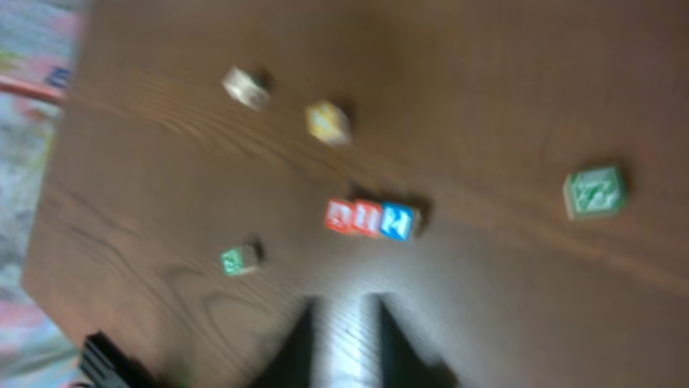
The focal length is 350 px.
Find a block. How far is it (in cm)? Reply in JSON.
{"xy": [594, 192], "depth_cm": 25.9}
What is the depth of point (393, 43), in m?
0.383
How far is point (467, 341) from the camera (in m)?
0.323
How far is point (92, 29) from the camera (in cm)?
72.4
